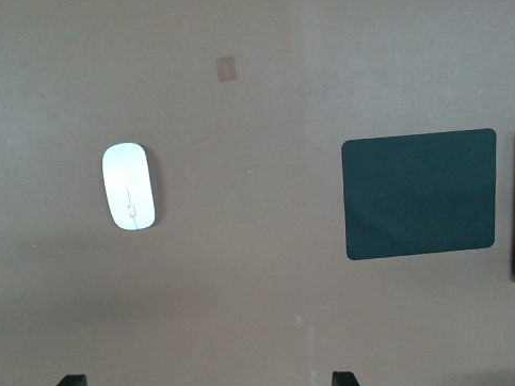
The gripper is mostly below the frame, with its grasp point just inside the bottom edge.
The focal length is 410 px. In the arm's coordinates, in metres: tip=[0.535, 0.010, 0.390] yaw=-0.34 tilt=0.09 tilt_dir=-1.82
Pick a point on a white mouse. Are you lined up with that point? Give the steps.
White mouse: pixel (124, 160)
Going straight down, the gripper lands at: (227, 217)
Error right in the image ≈ -0.132 m
Error up in the image ≈ 0.077 m
Image right, in the arm's axes = (cos(yaw), sin(yaw)) = (cos(-0.34), sin(-0.34)) = (0.943, -0.333)
Image up, in the arm's axes = (-sin(yaw), cos(yaw)) = (0.333, 0.943)
Move = error right * image right + error up * image up = -0.132 * (0.943, -0.333) + 0.077 * (0.333, 0.943) = (-0.099, 0.117) m
Target = tip + move = (0.535, 0.010) + (-0.099, 0.117) = (0.436, 0.127) m
Length of the move = sqrt((-0.099)^2 + 0.117^2) = 0.153 m
Lined up (within 0.02 m)? 0.153 >= 0.02, so no
